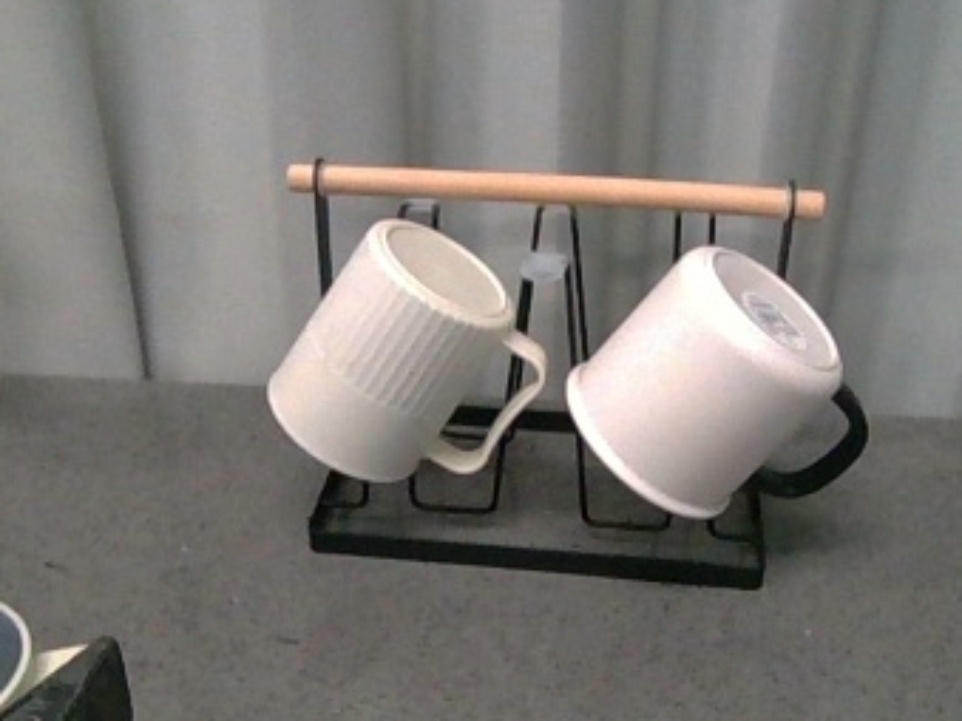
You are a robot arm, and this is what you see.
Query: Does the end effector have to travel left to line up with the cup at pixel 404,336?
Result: Yes
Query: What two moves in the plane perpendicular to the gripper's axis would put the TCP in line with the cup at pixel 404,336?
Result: Left: 1.6 in, then down: 5.6 in
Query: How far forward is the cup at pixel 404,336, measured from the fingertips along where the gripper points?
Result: ~14.1 in
